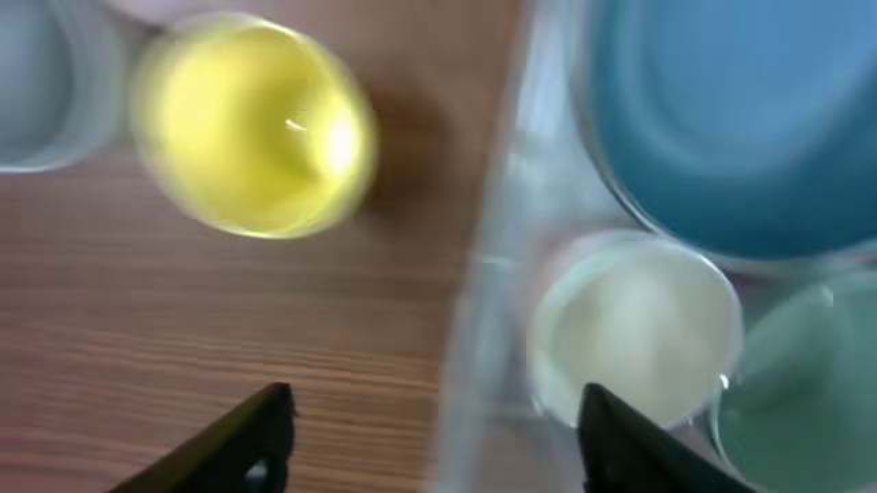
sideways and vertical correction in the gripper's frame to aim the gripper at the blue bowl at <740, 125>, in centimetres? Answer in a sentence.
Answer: Aligning the claw with the blue bowl at <740, 125> in the end effector's frame takes 16.4 centimetres right and 2.6 centimetres up.
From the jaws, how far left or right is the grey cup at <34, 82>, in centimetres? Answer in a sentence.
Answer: The side offset from the fingertips to the grey cup at <34, 82> works out to 21.2 centimetres left.
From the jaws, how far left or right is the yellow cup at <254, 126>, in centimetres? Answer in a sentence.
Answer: The side offset from the fingertips to the yellow cup at <254, 126> works out to 9.1 centimetres left.
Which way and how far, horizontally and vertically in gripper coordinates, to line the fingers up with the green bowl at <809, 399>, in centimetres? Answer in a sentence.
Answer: The alignment correction needed for the green bowl at <809, 399> in the tool frame is 21.8 centimetres right and 12.2 centimetres down.
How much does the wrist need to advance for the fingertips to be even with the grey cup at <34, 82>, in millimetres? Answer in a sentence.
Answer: Along the gripper's pointing direction, the grey cup at <34, 82> lies ahead of the fingertips by 175 millimetres.
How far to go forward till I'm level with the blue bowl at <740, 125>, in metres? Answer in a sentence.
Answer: The forward distance from the fingertips along the approach axis to the blue bowl at <740, 125> is 0.174 metres.
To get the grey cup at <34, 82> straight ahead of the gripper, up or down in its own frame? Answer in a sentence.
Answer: To aim directly at the grey cup at <34, 82>, the end effector must shift, in its own frame, up.
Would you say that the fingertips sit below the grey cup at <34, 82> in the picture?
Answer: Yes.
